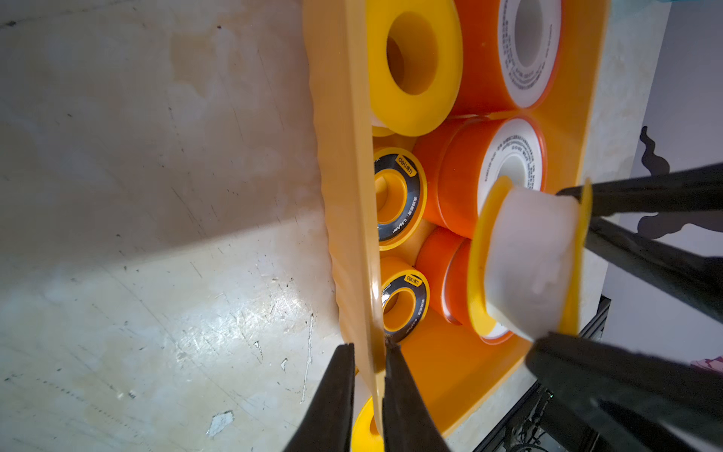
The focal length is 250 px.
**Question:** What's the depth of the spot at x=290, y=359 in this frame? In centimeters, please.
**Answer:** It's about 15.0 cm away.

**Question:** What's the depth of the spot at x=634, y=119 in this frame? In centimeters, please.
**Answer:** It's about 38.7 cm away.

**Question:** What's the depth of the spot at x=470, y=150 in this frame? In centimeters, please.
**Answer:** It's about 13.4 cm away.

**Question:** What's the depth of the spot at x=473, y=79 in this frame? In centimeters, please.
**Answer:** It's about 12.6 cm away.

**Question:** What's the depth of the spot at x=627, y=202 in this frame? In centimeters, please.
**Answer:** It's about 9.3 cm away.

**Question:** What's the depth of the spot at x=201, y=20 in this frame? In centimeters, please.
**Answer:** It's about 9.5 cm away.

